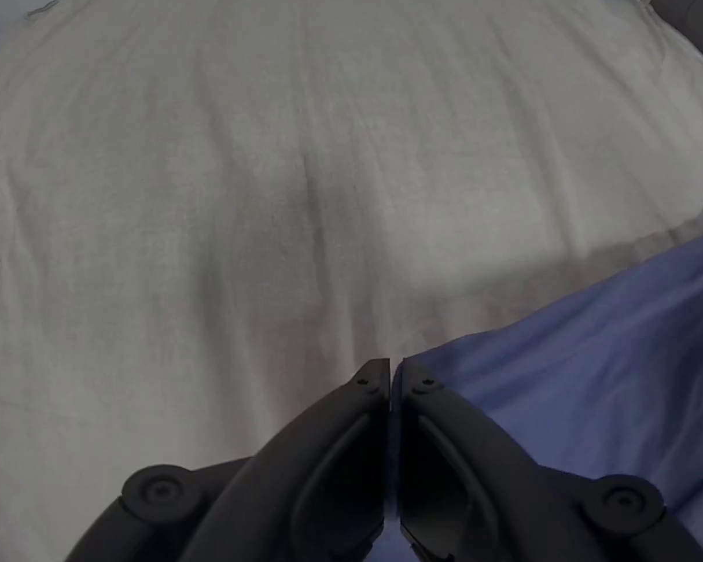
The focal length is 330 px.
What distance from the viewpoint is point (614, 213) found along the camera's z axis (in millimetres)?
211

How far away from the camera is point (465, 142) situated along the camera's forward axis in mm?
223

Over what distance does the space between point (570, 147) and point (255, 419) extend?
0.318m

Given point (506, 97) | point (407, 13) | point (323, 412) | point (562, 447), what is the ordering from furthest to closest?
point (407, 13) → point (506, 97) → point (562, 447) → point (323, 412)

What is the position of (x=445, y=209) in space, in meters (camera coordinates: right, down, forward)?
(0.062, -0.047, 0.205)

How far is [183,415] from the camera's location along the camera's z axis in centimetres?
16.4

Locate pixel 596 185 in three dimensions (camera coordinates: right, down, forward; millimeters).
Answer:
(208, -75, 218)

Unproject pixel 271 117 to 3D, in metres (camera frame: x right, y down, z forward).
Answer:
(-0.065, -0.121, 0.225)

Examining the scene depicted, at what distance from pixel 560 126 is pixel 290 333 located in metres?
0.287

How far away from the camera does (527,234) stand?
0.201 meters

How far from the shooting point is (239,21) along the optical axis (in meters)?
0.276

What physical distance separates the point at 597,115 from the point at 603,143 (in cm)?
4.3

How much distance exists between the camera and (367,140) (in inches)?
8.67

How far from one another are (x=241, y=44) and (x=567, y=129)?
333 millimetres

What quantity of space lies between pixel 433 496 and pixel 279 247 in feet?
0.509

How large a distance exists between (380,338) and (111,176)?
9.16 inches

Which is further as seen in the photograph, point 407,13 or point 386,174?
point 407,13

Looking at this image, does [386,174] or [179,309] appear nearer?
[179,309]

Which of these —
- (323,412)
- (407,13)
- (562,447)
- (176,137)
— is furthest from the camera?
(407,13)

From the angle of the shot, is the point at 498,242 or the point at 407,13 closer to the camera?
the point at 498,242

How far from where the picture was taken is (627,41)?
1.071 ft

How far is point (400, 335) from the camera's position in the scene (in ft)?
0.594

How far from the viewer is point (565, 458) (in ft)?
0.514
